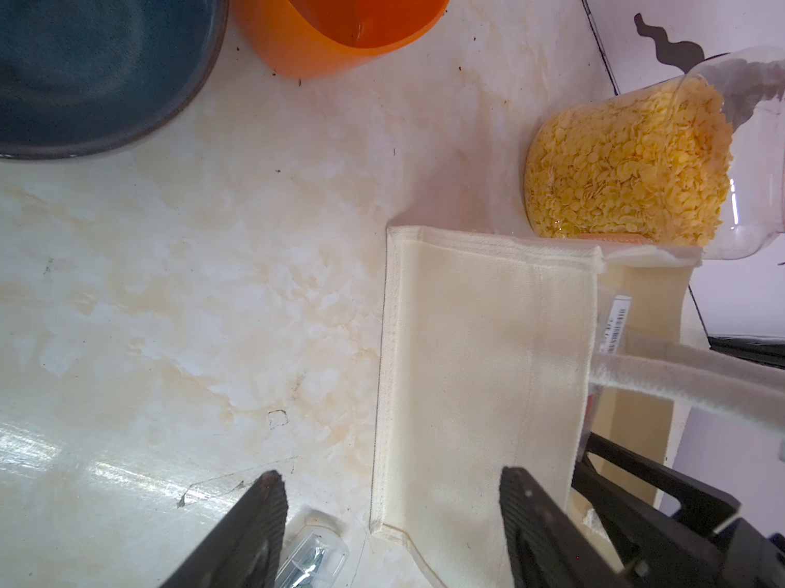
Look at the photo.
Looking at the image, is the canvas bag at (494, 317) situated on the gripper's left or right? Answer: I'd say right.
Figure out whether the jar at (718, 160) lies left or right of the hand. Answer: For the jar at (718, 160), it's right.
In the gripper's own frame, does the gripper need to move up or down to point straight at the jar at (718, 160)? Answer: Move the gripper up.
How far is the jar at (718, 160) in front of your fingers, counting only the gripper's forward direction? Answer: About 18.7 centimetres along the axis.
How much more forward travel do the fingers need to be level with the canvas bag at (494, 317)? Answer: Something like 9.1 centimetres.
